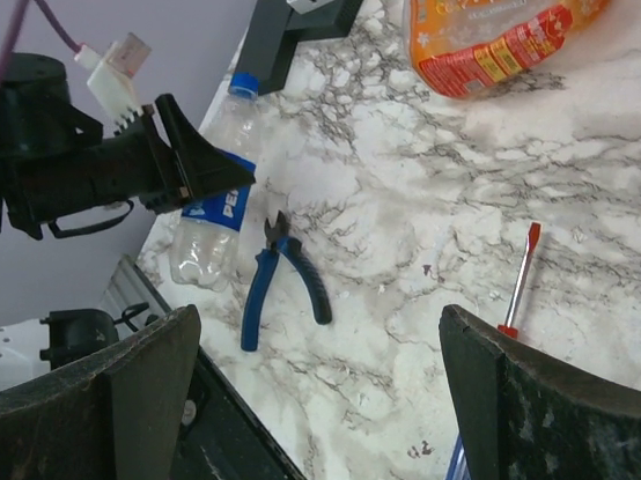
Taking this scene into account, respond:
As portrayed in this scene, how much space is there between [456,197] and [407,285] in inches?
3.24

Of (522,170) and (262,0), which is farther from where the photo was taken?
(262,0)

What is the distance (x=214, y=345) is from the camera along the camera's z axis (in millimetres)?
537

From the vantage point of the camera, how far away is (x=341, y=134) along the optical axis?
1.619 feet

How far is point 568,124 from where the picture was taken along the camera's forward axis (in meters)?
0.322

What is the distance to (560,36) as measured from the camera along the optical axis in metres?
0.314

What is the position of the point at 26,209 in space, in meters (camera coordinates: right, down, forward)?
(-0.229, -0.023, 0.358)

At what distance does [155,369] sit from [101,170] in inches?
12.54

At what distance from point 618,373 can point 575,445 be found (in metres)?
0.241

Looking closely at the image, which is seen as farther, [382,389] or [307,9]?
[307,9]

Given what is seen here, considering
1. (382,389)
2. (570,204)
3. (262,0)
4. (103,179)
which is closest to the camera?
(570,204)

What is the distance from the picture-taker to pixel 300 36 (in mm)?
594

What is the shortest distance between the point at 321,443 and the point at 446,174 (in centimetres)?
25.5

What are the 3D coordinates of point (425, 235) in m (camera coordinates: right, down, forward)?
(0.088, -0.004, 0.378)

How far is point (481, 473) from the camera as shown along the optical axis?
0.341 feet

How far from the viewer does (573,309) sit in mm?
281

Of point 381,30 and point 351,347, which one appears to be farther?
point 381,30

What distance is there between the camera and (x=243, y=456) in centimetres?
44.5

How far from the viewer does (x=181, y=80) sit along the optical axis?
75.5 cm

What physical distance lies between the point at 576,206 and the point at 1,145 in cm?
40.9

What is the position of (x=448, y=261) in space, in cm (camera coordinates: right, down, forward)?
(10.1, 1.7, 35.5)

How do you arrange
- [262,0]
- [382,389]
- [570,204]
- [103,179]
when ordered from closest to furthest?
1. [570,204]
2. [382,389]
3. [103,179]
4. [262,0]

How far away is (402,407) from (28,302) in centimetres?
66.0
